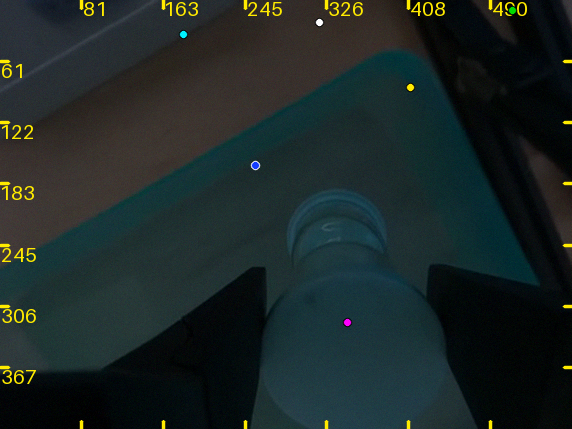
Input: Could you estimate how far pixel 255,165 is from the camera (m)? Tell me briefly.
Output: About 0.24 meters from the camera.
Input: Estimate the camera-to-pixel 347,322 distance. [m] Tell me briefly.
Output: Roughly 0.09 meters.
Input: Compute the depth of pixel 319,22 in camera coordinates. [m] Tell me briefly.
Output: Maybe 0.23 meters.
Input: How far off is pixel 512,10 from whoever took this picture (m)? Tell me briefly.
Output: Roughly 0.22 meters.
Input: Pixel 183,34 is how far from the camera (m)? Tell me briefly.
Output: Approximately 0.23 meters.
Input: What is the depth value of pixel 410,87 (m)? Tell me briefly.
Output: The camera is 0.24 meters from pixel 410,87.
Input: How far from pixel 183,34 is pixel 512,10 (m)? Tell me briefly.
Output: ~0.18 meters
